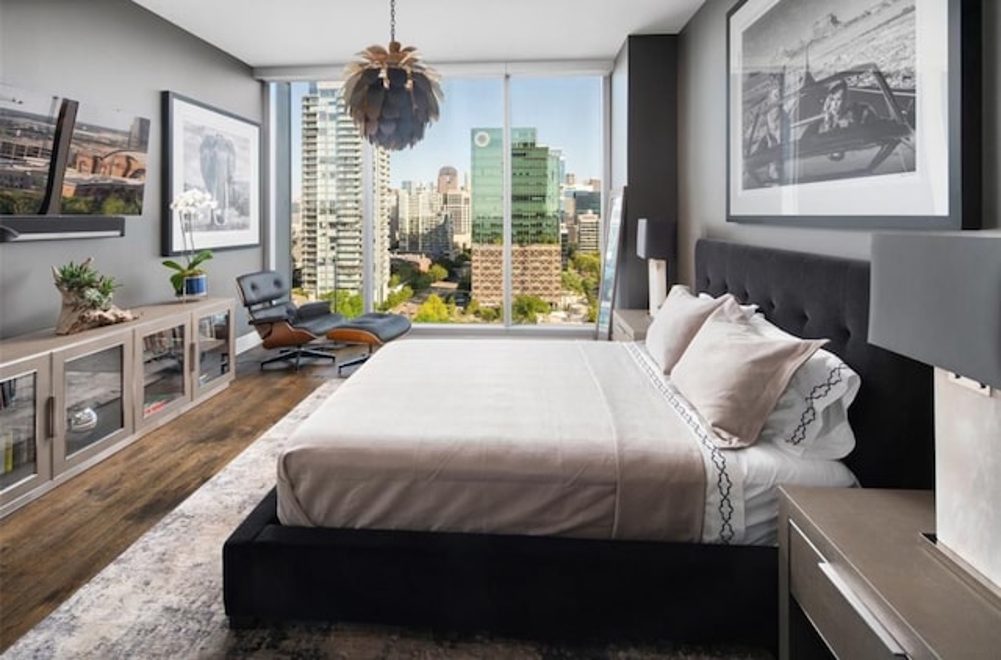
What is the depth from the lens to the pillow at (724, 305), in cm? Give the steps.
Edge pixels: (697, 297), (758, 306)
Real span across the line of sight ≈ 25.2 cm
Span in the image = √((758 − 697)² + (306 − 297)²) = 62 px
Focal length ≈ 660 px
Depth = focal length × real span / span in the image = 660 × 25.2 / 62 = 268.3 cm
